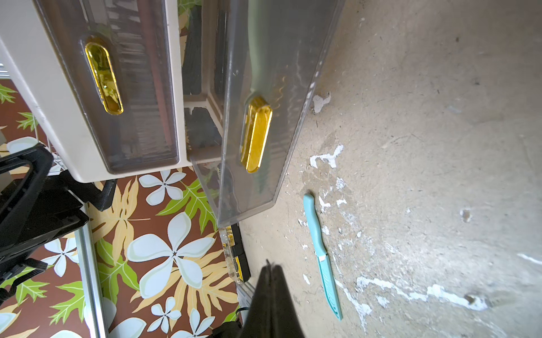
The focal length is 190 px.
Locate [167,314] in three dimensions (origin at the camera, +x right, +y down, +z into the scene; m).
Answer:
(-0.342, 0.456, 0.636)

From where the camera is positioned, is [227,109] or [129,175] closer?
[227,109]

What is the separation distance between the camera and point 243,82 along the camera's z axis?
10.2cm

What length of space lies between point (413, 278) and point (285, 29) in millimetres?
223

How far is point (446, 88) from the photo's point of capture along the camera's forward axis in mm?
137

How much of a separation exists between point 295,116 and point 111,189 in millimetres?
272

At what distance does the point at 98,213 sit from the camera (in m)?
0.586

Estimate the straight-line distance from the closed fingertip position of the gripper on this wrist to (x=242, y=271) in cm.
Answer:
54.5

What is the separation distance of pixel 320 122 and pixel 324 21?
143 millimetres

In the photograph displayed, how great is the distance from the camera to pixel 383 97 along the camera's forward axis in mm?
174

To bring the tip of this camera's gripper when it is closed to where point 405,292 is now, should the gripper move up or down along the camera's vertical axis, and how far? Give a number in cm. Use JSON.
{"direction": "down", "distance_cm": 6.4}

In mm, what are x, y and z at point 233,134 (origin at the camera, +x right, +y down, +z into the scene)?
(-23, -20, 119)

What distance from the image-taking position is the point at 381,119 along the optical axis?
17.9 cm

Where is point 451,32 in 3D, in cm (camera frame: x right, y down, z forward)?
(12.5, -8.7, 13.0)

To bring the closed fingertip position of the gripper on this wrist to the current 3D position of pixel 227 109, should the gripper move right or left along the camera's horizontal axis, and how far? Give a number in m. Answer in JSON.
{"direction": "left", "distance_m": 0.024}

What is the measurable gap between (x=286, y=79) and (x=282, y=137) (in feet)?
0.136

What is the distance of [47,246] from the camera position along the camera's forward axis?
0.522m

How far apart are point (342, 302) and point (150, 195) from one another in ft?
2.153

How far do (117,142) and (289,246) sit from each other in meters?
0.303

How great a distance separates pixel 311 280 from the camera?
32.0cm

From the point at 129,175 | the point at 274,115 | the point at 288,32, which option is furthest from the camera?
the point at 129,175

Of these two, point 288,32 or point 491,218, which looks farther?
point 491,218

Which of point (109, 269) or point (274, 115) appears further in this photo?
point (109, 269)

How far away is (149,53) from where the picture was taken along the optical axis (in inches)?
5.68

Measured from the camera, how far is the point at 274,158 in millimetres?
154

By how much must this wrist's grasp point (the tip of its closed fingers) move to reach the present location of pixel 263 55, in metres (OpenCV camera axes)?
(-0.004, -0.105, 0.004)

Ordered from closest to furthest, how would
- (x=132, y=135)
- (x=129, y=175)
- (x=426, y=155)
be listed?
1. (x=426, y=155)
2. (x=132, y=135)
3. (x=129, y=175)
